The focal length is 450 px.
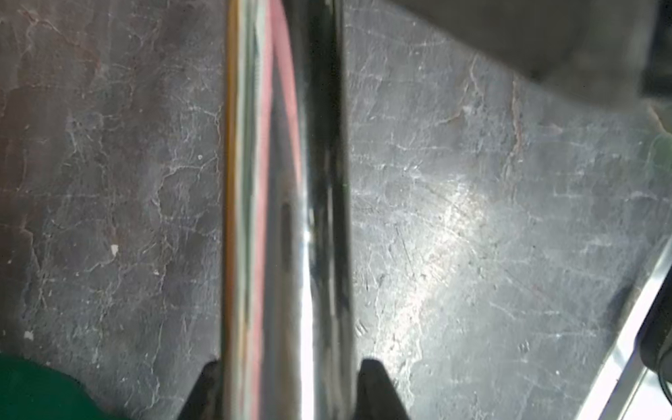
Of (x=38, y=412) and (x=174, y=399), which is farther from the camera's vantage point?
(x=174, y=399)

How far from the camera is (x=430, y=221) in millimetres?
211

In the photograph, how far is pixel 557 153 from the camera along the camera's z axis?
0.213m

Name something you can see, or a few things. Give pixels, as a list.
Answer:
- small hoe [285, 167]

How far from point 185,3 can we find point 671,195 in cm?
23.3

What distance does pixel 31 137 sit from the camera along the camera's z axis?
18.5 centimetres

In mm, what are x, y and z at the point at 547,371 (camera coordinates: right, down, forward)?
(94, 66, 228)

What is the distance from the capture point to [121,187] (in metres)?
0.193

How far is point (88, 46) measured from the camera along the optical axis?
0.595 ft

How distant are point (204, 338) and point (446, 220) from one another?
11.9 centimetres

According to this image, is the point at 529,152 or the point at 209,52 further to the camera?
the point at 529,152

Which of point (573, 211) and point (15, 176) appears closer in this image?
point (15, 176)

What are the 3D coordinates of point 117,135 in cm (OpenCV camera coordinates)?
(-9.7, -3.1, 18.9)

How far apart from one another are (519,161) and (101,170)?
18.7 cm

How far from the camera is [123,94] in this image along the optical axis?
18.6 centimetres

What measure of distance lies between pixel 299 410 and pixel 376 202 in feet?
0.475

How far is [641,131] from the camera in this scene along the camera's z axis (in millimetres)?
216

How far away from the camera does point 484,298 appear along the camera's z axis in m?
0.220
